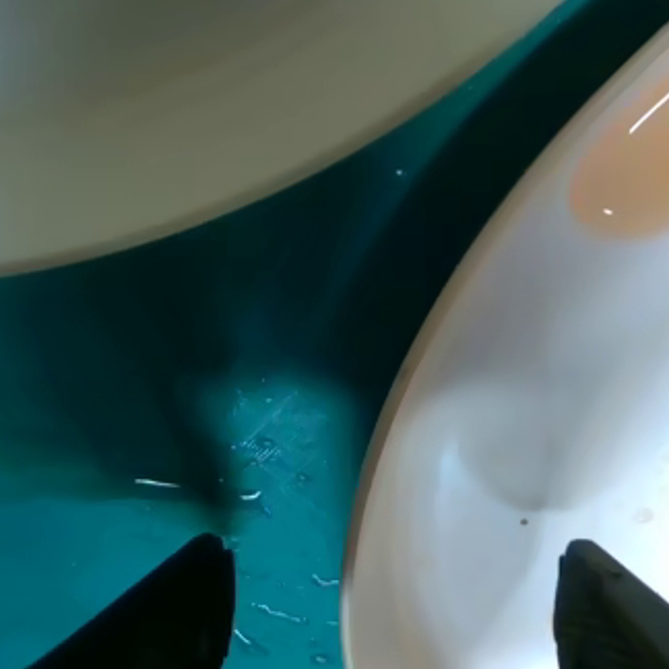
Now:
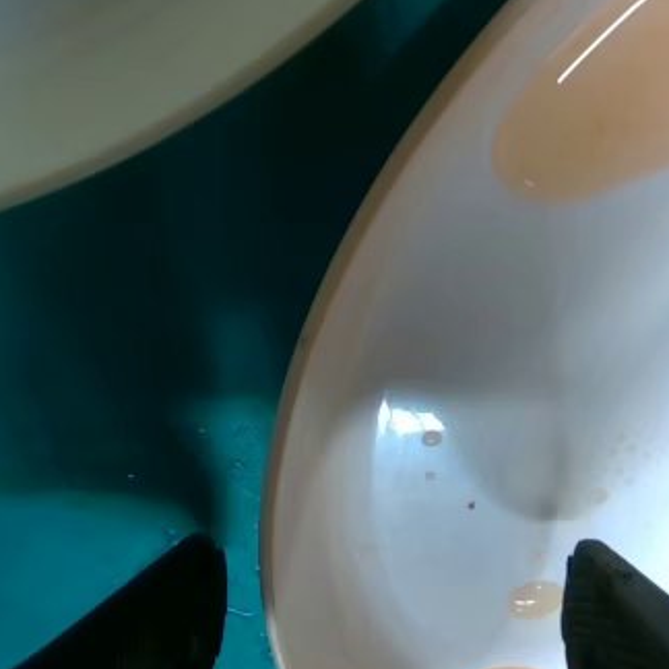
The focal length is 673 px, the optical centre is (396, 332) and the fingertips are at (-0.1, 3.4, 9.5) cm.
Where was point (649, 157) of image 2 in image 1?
out of view
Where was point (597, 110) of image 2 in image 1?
[666, 155]
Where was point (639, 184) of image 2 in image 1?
out of view
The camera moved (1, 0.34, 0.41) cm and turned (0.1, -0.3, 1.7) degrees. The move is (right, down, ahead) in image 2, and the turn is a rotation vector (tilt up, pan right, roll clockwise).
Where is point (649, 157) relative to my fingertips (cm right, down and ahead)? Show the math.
In image 1: out of view, so can't triangulate
Depth by eye ≈ 8.3 cm
Right of the camera = (x - centre x) · depth / focal length = (649 - 396) · 8.3 / 673 = 3.1 cm
Down from the camera = (y - centre y) · depth / focal length = (157 - 332) · 8.3 / 673 = -2.2 cm
From the fingertips = (right, down, depth) - fingertips = (3.1, -2.2, 8.3) - (-0.1, 3.4, 9.5) = (3.2, -5.6, -1.2) cm
Between the fingers? no
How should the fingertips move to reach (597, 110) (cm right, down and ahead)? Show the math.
In image 1: (666, 155)
Lens distortion: small
With the camera's turn undone = (666, 155) rotated by (-0.1, 0.3, -1.7) degrees = (665, 148)
Parallax in x = 665 - 597 = 68 px
Pixels from centre = 665 - 396 = 269 px
Depth = (focal length · move right - pixels from centre · move ahead) / parallax = (673 · 1 - 269 · 0.41) / 68 = (673 - 110.29) / 68 = 562.71 / 68 = 8.3 cm
Right of the camera = (x - centre x) · depth / focal length = (597 - 396) · 8.3 / 673 = 2.5 cm
Down from the camera = (y - centre y) · depth / focal length = (110 - 332) · 8.3 / 673 = -2.7 cm
From the fingertips = (right, down, depth) - fingertips = (2.5, -2.7, 8.3) - (-0.1, 3.4, 9.5) = (2.6, -6.1, -1.2) cm
Between the fingers? no
